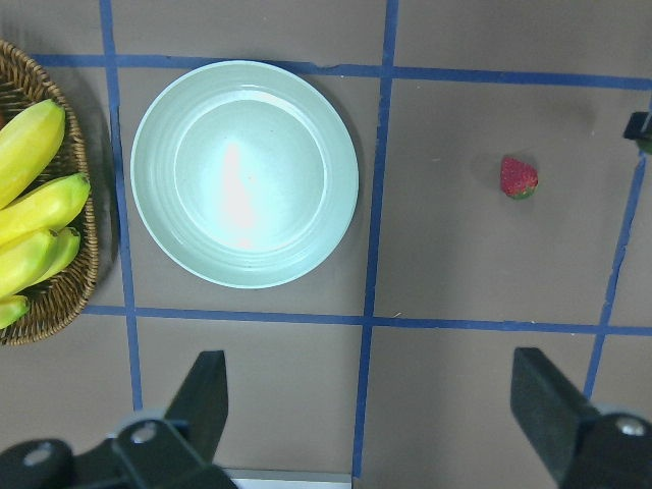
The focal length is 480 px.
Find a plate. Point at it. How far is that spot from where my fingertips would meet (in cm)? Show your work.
Where the fingertips would meet: at (368, 358), depth: about 15.9 cm
Plate: at (246, 163), depth: about 42.8 cm
Forward = object depth - fingertip depth = 42.8 - 15.9 = 26.9 cm
Right of the fingertips: about -9.1 cm
Down from the fingertips: about -11.0 cm
Distance = sqrt(forward^2 + right^2 + down^2) = sqrt(26.9^2 + (-9.1)^2 + (-11.0)^2) = 30.5 cm
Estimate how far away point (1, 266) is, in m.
0.379
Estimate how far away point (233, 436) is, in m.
0.519
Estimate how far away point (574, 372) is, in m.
0.497
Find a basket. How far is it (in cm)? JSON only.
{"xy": [59, 297], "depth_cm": 44.7}
